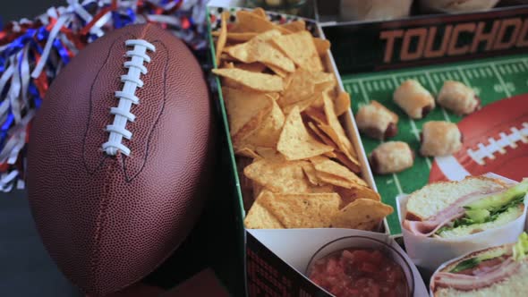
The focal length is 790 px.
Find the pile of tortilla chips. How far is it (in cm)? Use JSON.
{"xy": [290, 127], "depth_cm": 73.5}
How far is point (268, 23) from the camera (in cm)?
83.1
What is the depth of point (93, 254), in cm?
64.7
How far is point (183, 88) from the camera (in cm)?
72.3
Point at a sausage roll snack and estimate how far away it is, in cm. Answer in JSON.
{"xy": [458, 97], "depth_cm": 87.1}
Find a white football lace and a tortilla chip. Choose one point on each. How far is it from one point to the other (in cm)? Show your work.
White football lace: at (127, 96), depth ≈ 66.7 cm
Tortilla chip: at (302, 208), depth ≈ 69.5 cm
Gap in the image plane ≈ 17.8 cm
Depth gap = 69.5 - 66.7 = 2.8 cm
Straight-line distance = √(gap in the image plane² + depth gap²) = √(17.8² + 2.8²) = 18.0 cm
